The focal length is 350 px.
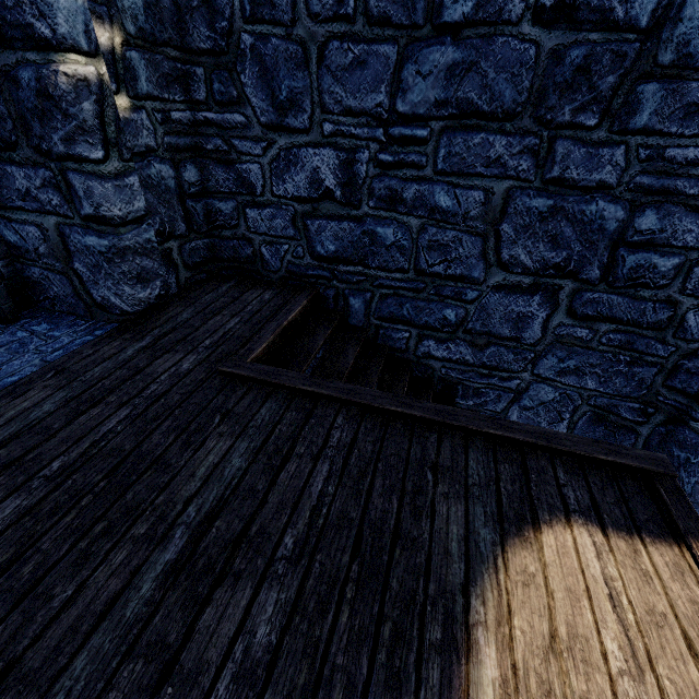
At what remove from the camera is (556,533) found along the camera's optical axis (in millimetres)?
1924

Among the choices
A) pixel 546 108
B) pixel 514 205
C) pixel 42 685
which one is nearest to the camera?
pixel 42 685

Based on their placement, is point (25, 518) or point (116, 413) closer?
point (25, 518)

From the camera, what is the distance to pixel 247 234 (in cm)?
438

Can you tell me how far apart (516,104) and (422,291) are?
1907 millimetres

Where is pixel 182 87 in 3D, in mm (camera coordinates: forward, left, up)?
(3555, 1694, 2660)

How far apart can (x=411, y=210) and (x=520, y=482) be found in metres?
2.81

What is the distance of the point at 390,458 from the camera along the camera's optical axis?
2293mm

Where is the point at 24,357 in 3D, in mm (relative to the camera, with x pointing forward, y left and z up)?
(2975, 2765, -70)

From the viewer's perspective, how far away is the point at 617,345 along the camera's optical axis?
12.6 feet

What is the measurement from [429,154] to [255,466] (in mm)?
3224

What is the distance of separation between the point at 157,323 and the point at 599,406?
5.14 meters

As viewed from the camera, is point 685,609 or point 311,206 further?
point 311,206

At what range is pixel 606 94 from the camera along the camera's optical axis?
2869 mm

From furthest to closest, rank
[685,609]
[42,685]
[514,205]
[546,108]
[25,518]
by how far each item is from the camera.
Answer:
[514,205] → [546,108] → [25,518] → [685,609] → [42,685]

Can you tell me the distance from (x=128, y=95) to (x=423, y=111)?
2657 mm

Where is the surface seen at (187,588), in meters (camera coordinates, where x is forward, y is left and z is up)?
(1.59, 0.74, -1.09)

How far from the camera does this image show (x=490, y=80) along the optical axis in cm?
302

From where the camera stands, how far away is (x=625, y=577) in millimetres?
1753

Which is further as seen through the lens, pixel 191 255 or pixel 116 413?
pixel 191 255

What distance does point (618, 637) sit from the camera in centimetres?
154

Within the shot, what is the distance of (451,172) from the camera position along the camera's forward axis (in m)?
3.45

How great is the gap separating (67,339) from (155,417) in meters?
1.59
